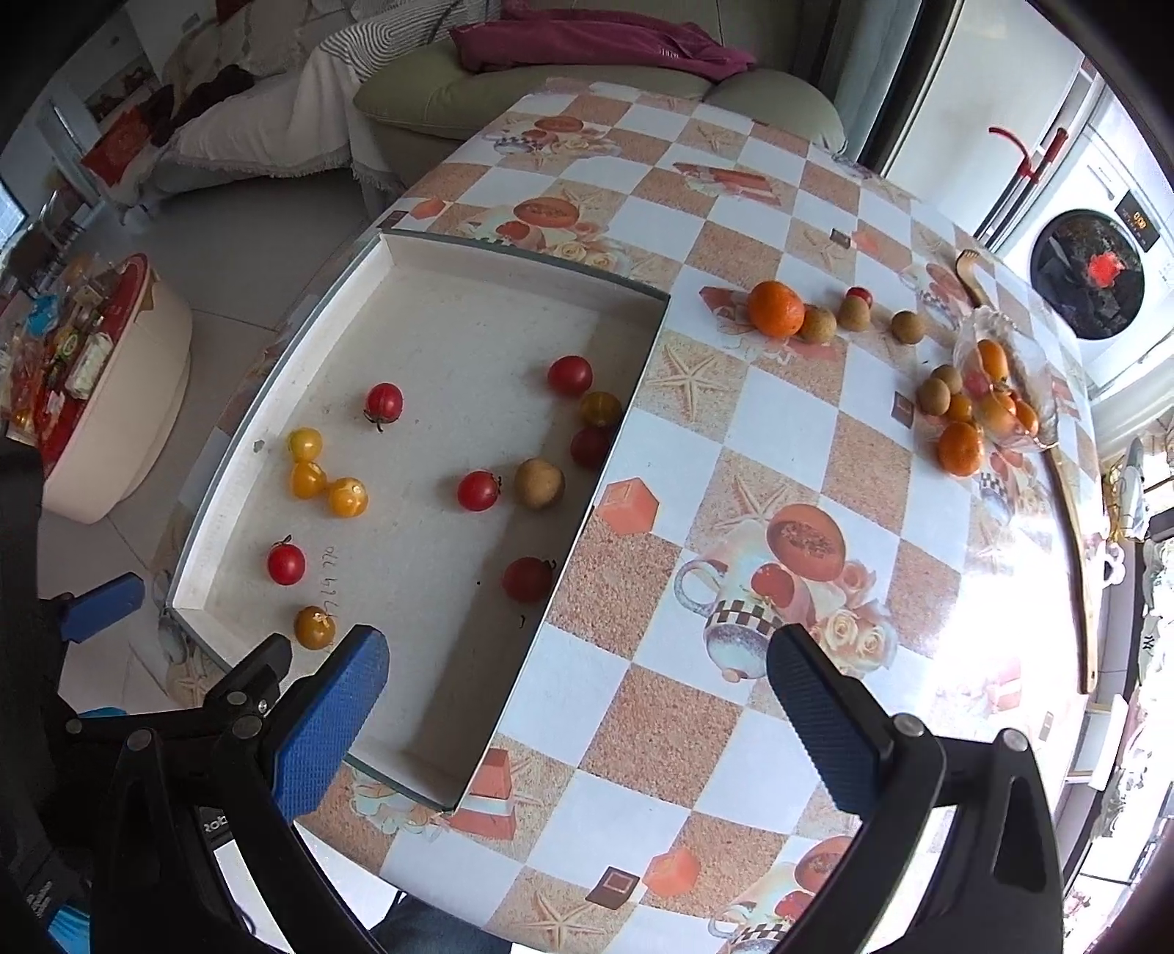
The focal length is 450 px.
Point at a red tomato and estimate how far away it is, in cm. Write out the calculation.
Position in the image: (569, 376)
Opposite edges: (547, 376), (592, 376)
Size in pixels = 592 - 547 = 45 px
Actual size ≈ 2.4 cm
Distance = focal length · actual size / size in pixels = 450 · 2.4 / 45 = 24.0 cm
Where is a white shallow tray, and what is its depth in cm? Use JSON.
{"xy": [467, 326], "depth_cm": 26.7}
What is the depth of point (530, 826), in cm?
18.8
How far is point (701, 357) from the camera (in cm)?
26.3
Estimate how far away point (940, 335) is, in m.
0.275
